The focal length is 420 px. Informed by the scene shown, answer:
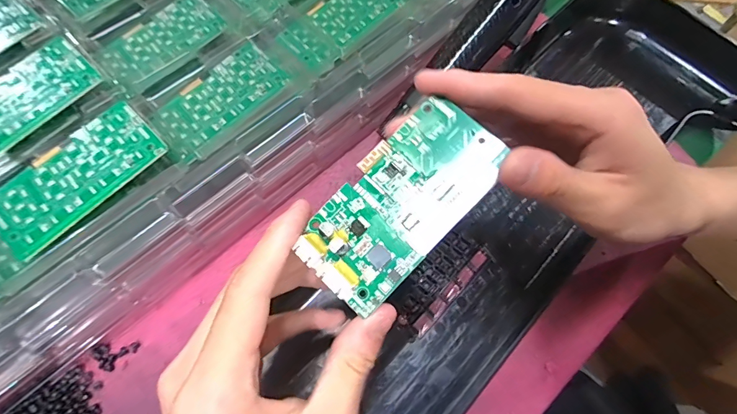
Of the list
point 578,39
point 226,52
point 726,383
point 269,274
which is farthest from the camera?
point 726,383

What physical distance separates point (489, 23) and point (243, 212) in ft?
0.739

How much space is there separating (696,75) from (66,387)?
0.539 m

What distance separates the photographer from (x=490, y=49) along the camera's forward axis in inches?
12.24

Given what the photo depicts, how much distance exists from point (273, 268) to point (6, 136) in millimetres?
216

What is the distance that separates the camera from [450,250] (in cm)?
30.3

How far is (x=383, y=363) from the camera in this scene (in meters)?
0.276

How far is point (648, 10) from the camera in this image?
0.357 m

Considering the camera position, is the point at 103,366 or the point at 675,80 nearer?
the point at 103,366

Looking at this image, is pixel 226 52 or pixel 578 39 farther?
pixel 578 39

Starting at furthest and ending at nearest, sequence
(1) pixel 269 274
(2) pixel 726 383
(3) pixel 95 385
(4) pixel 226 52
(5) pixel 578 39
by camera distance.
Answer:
(2) pixel 726 383
(5) pixel 578 39
(4) pixel 226 52
(3) pixel 95 385
(1) pixel 269 274

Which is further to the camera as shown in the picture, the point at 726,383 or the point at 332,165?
the point at 726,383

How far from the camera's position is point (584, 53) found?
370mm

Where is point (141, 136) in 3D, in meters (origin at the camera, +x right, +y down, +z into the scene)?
(-0.134, -0.042, 0.260)

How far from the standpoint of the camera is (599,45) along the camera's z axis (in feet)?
1.215

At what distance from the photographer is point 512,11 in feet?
0.984

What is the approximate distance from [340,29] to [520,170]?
21.3 centimetres

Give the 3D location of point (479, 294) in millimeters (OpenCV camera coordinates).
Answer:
(79, 62, 291)

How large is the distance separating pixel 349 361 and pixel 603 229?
0.411 feet

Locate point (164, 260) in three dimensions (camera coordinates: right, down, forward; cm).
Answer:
(-13.1, 3.5, 28.3)

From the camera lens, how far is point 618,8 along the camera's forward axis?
36.1 centimetres

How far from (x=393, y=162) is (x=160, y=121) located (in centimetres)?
18.6

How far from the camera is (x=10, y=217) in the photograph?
0.248 metres
